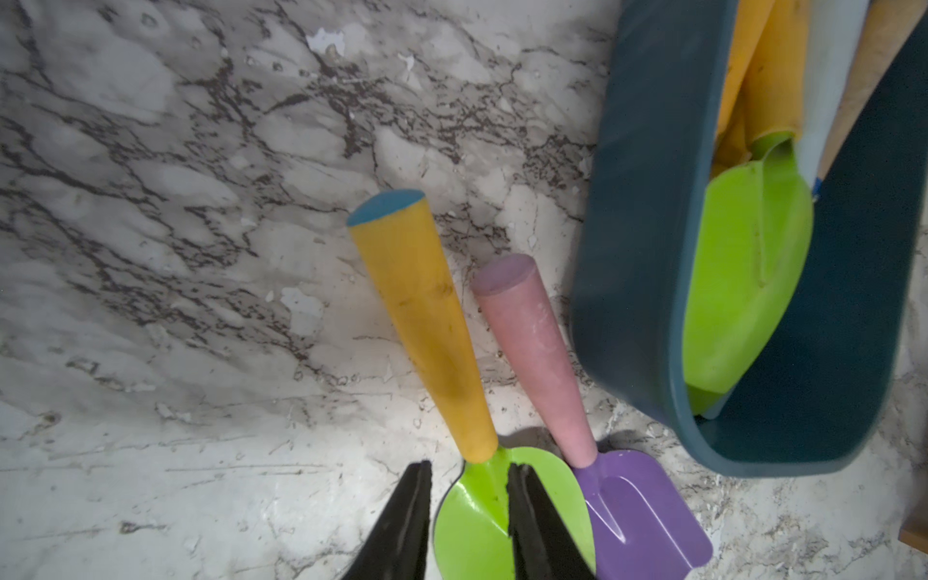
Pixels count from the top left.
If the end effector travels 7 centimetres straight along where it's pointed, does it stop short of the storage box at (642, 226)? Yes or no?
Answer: No.
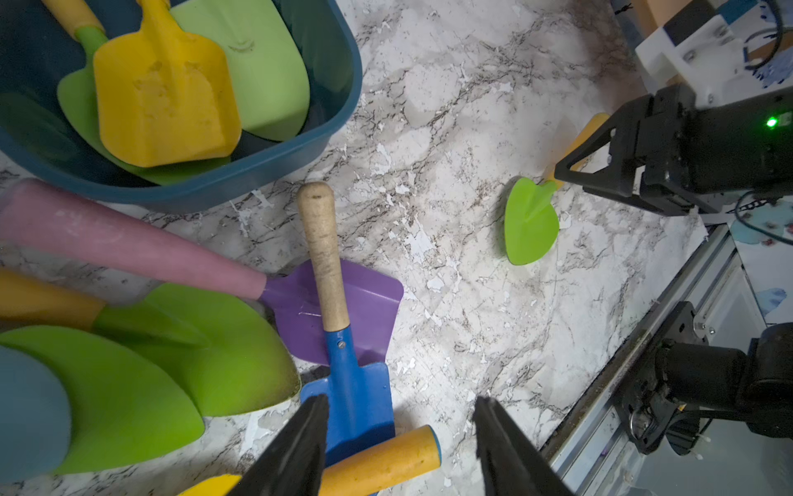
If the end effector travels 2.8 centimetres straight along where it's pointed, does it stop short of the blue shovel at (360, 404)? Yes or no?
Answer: Yes.
